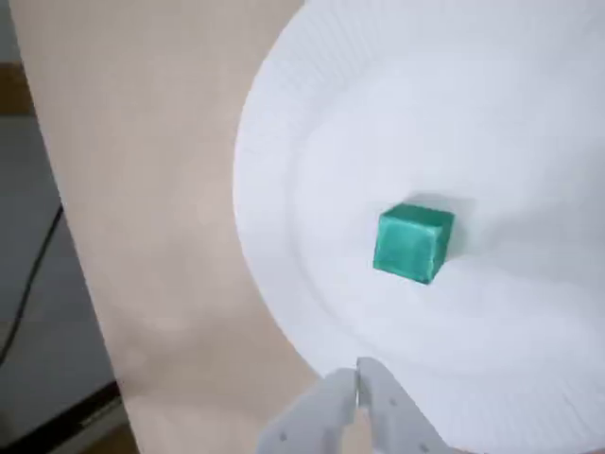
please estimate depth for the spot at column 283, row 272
172 millimeters.
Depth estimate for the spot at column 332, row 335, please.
169 millimeters from the camera.
